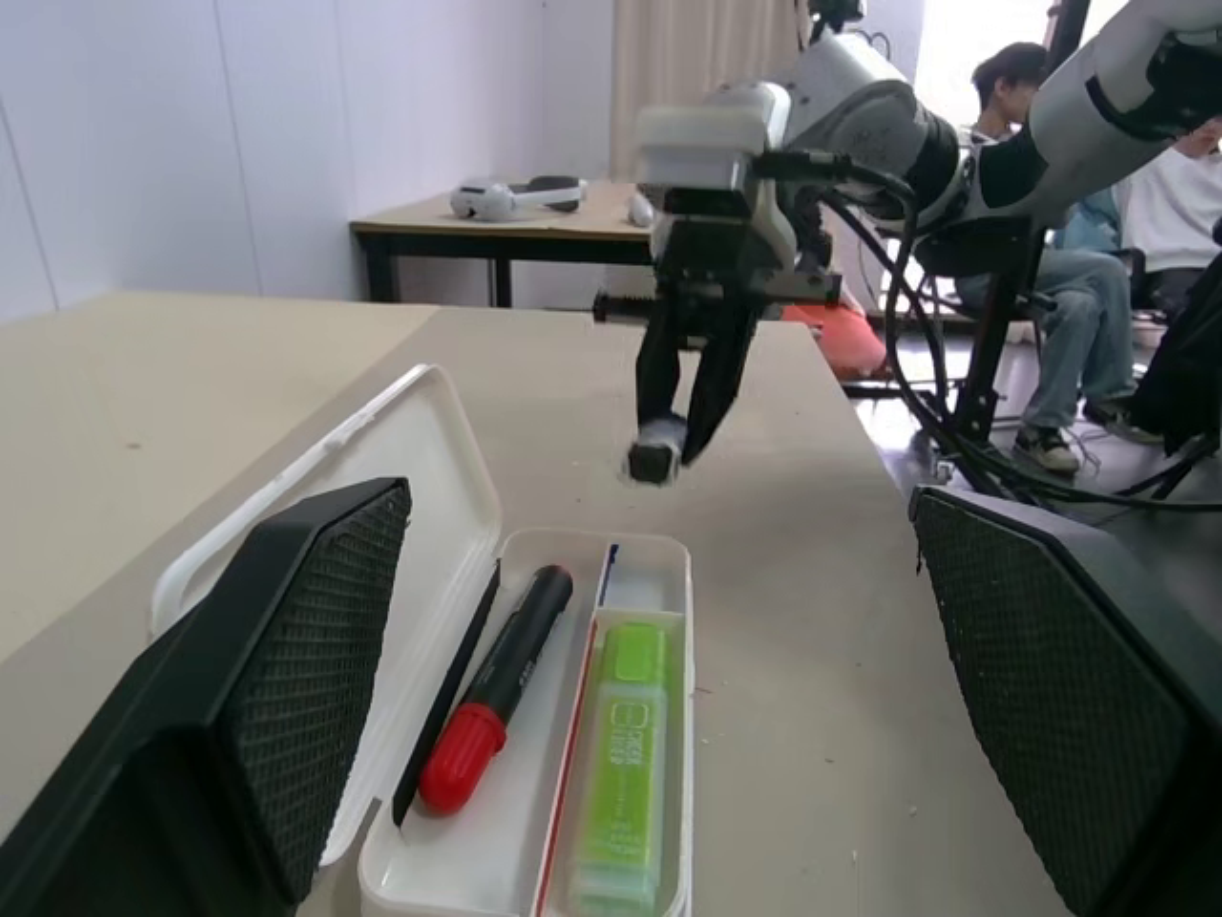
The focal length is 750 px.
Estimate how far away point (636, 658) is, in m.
0.283
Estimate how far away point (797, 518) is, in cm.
39.7
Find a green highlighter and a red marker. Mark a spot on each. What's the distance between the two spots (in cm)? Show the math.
Green highlighter: pixel (617, 858), depth ≈ 20.5 cm
Red marker: pixel (472, 736), depth ≈ 23.4 cm
Offset across the image ≈ 5.1 cm
Depth offset = 23.4 - 20.5 = 2.9 cm
Straight-line distance = √(offset across the image² + depth offset²) = √(5.1² + 2.9²) = 5.9 cm
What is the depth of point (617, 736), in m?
0.247
